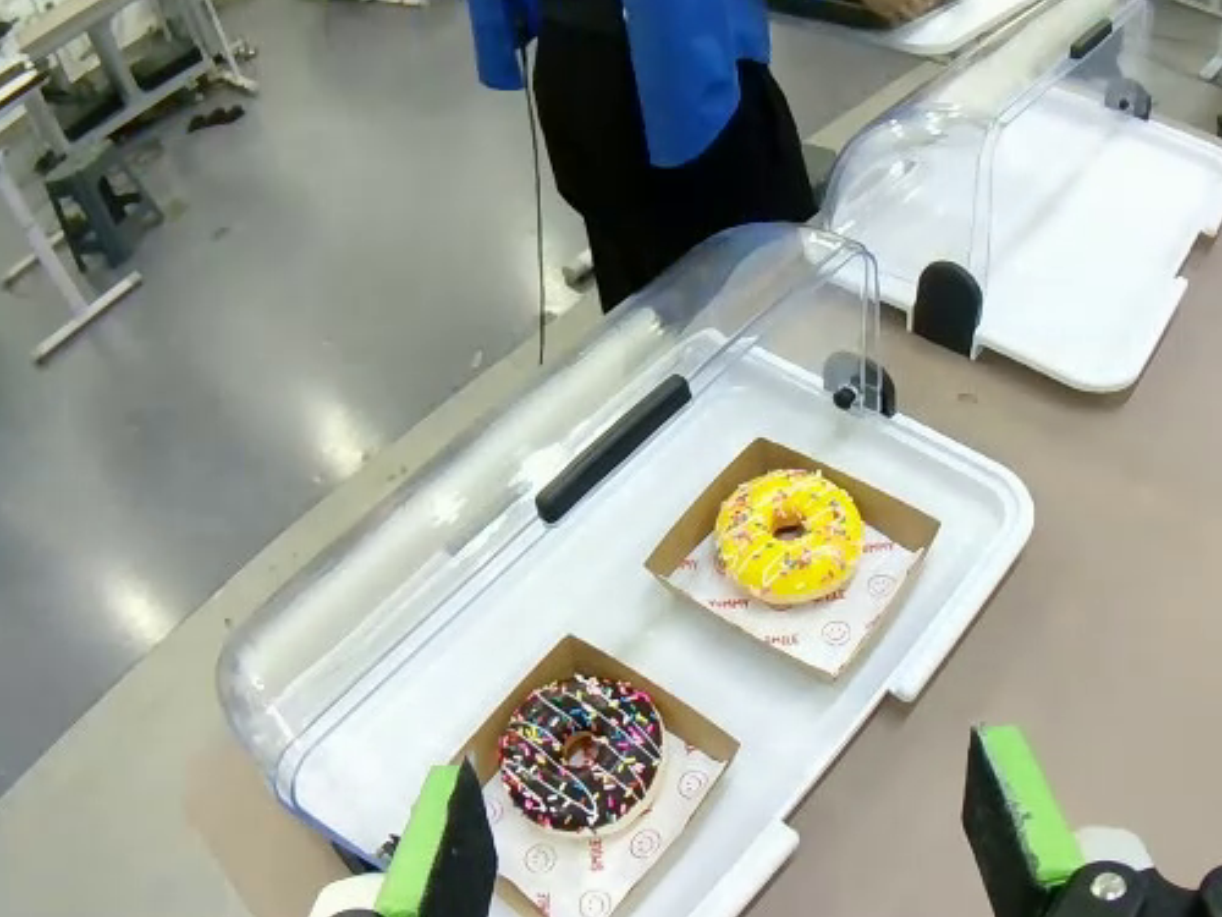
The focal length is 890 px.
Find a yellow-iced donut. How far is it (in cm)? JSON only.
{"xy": [788, 531], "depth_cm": 55.8}
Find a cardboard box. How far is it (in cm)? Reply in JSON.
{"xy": [827, 646], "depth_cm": 52.4}
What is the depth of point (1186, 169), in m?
0.802
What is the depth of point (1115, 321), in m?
0.672
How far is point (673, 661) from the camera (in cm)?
52.8
